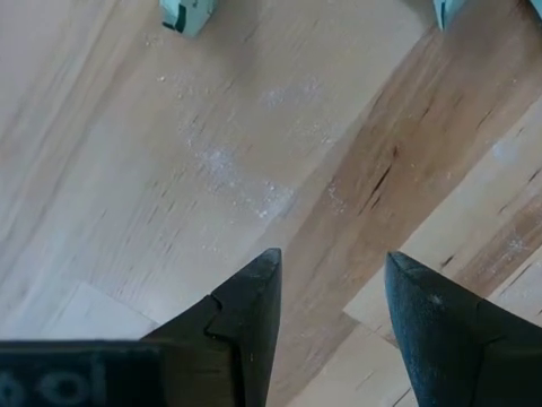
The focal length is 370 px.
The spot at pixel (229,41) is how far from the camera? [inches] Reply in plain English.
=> The z-distance from the camera to the spot at pixel (229,41) is 4.5 inches.
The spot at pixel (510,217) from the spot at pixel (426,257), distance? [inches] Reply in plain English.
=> The segment joining the spot at pixel (510,217) and the spot at pixel (426,257) has a length of 1.4 inches.
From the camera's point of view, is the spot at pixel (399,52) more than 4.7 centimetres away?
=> yes
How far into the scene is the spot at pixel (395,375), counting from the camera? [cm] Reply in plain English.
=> From the viewpoint of this photo, the spot at pixel (395,375) is 15.2 centimetres away.
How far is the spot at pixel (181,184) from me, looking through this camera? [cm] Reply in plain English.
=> The spot at pixel (181,184) is at a depth of 12.9 centimetres.
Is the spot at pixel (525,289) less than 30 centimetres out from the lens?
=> yes
